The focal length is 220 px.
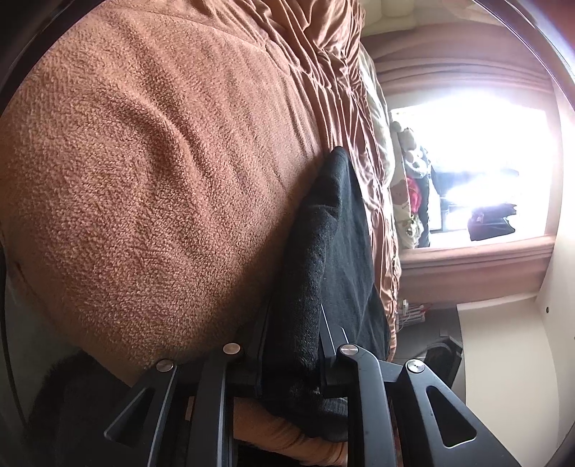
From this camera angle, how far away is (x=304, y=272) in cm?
11.8

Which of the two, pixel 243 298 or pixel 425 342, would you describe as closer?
pixel 243 298

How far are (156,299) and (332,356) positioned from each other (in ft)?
0.229

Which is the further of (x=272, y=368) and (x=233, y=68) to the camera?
(x=233, y=68)

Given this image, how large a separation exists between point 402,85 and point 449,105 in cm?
43.5

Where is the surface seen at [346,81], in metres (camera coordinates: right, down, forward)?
(0.161, -0.468, 0.473)

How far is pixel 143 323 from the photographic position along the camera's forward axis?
6.2 centimetres

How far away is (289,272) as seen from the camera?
0.119 m

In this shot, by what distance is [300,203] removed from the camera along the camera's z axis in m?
0.181

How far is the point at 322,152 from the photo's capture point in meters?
0.266

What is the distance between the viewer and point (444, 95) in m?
1.005

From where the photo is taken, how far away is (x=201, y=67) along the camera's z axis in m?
0.088

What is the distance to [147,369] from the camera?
0.197 ft

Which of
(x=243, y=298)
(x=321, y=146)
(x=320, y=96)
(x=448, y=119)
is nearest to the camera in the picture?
(x=243, y=298)

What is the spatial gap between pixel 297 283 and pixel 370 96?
40.71 inches

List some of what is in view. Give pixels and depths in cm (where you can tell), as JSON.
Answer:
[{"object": "pants", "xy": [345, 252]}, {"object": "fuzzy bedspread", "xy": [143, 161], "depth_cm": 6.4}, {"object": "bright window", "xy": [485, 161]}, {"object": "pale wall", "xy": [503, 341]}]

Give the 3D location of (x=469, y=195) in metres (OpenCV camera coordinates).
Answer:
(1.937, -0.564, 1.723)
